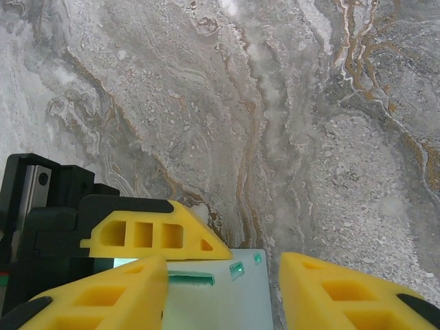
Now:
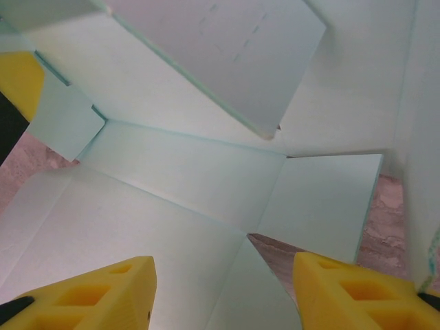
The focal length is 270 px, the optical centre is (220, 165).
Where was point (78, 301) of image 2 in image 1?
on the gripper
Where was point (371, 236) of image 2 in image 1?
out of view
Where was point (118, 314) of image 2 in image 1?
on the gripper
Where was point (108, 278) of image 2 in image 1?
on the gripper
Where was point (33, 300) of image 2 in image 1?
on the gripper
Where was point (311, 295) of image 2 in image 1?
on the gripper
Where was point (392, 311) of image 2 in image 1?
on the gripper
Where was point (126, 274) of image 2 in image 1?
on the gripper
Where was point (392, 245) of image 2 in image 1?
out of view
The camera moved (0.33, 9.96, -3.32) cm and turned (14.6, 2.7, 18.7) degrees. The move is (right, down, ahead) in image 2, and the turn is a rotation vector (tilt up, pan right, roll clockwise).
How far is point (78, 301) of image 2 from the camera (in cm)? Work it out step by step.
Match in image 1: it moves with the camera, so can't triangulate
Depth by eye ≈ 7.2 cm
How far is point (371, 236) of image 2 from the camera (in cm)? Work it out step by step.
Match in image 1: out of view, so can't triangulate
Depth by eye ≈ 15.9 cm
